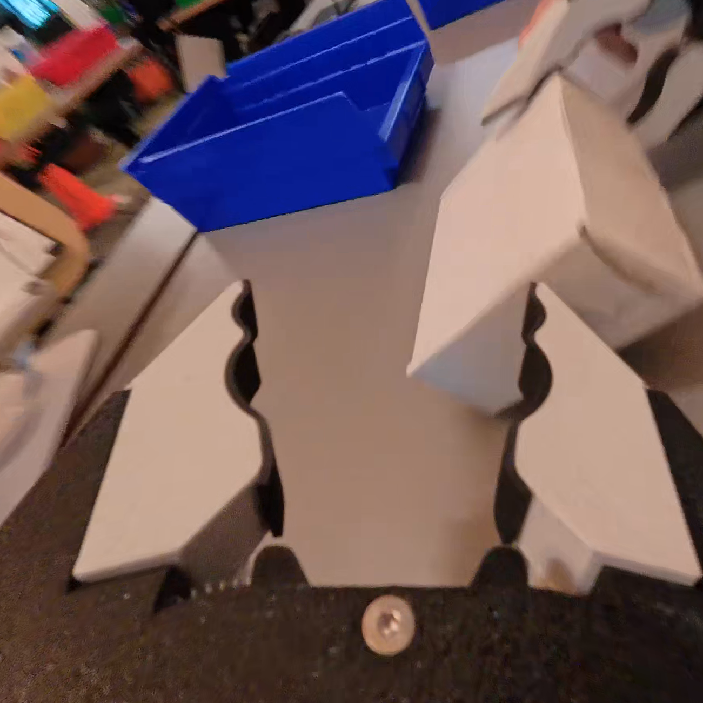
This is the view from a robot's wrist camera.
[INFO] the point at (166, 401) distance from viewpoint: 9.1 centimetres
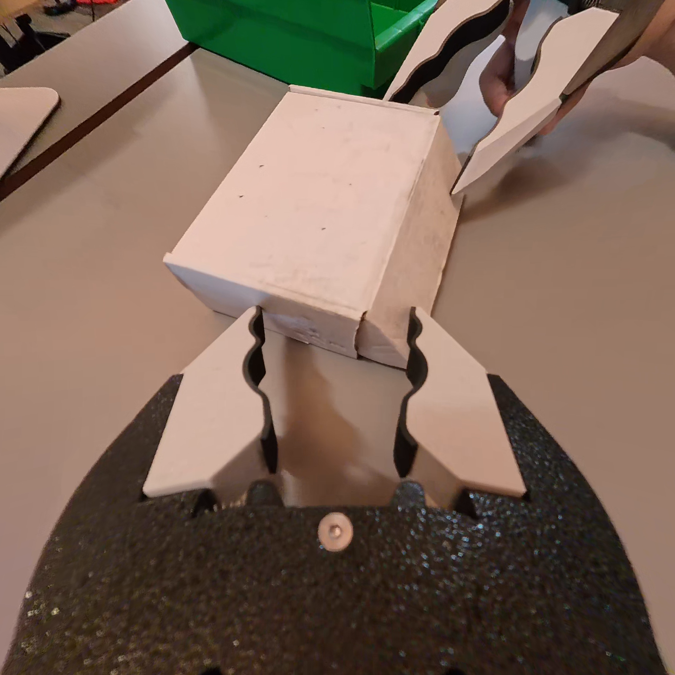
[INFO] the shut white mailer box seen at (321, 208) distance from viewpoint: 14.8 centimetres
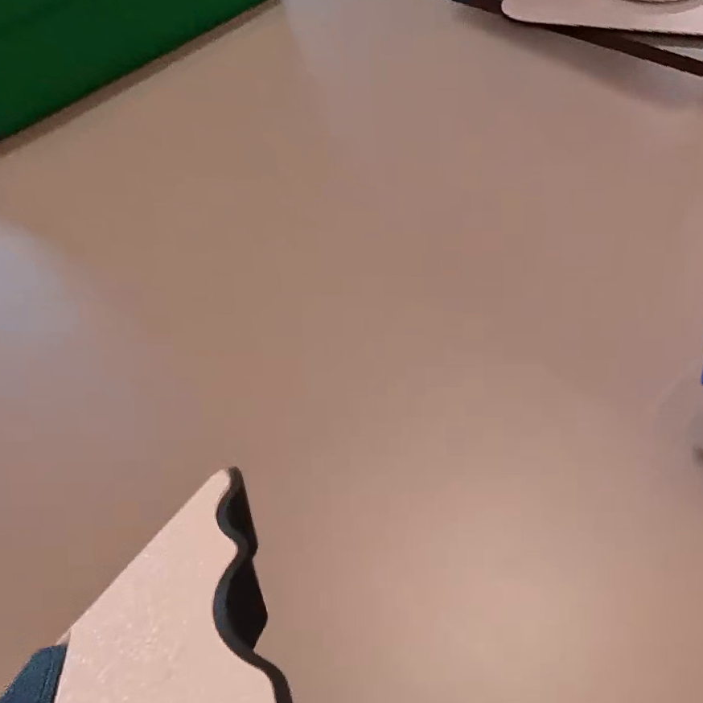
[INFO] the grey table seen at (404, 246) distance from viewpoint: 38.2 centimetres
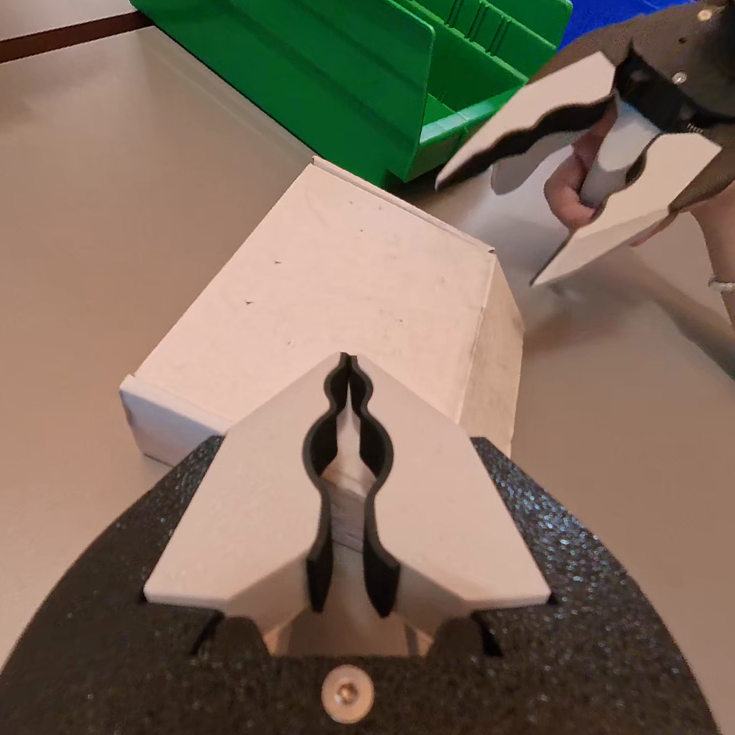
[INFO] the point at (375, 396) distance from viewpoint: 11.1 centimetres
